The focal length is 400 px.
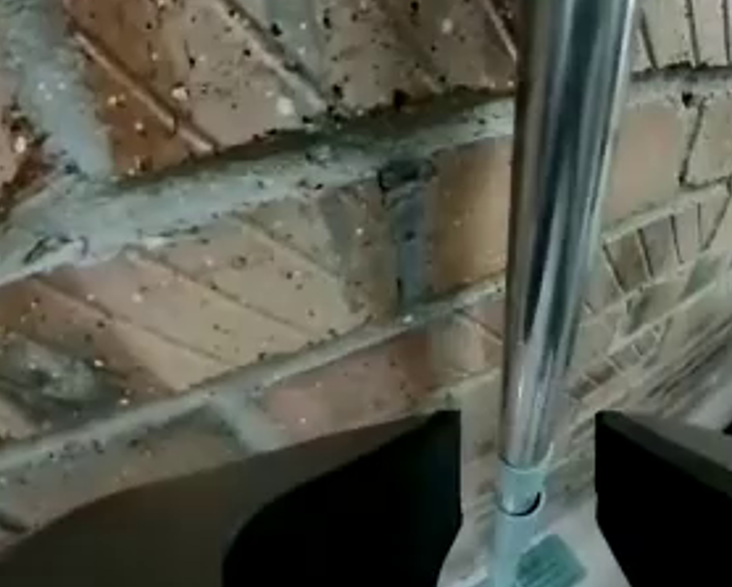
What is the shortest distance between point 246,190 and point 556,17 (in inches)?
2.69

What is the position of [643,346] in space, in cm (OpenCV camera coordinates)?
(20.6, 4.9, 25.4)

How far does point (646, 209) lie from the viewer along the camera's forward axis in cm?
13.3

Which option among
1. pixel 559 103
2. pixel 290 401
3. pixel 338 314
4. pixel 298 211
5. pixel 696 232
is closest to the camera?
pixel 559 103

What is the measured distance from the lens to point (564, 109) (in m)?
0.07

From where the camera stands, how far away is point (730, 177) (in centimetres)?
13.9

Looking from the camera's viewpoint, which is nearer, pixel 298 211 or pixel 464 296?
pixel 298 211

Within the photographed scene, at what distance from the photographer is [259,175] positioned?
83 mm

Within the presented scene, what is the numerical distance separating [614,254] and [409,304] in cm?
9.7

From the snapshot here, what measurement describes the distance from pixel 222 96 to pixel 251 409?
9.9cm

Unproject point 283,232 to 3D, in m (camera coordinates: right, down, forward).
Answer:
(-0.019, -0.013, 0.094)

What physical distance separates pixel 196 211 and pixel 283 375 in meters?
0.06

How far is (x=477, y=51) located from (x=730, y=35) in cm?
10.6

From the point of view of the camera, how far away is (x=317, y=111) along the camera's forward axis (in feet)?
0.25

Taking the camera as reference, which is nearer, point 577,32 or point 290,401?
point 577,32

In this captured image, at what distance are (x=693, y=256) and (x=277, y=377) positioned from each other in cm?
23.2

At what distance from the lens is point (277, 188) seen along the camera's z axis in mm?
86

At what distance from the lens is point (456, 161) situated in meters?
0.09

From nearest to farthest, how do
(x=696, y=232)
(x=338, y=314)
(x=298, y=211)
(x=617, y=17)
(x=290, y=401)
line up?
1. (x=617, y=17)
2. (x=298, y=211)
3. (x=338, y=314)
4. (x=290, y=401)
5. (x=696, y=232)

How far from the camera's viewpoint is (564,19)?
0.158 ft

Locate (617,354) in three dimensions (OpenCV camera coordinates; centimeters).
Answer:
(16.8, 4.8, 23.6)

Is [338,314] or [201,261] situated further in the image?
[338,314]

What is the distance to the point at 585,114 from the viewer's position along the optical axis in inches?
2.65
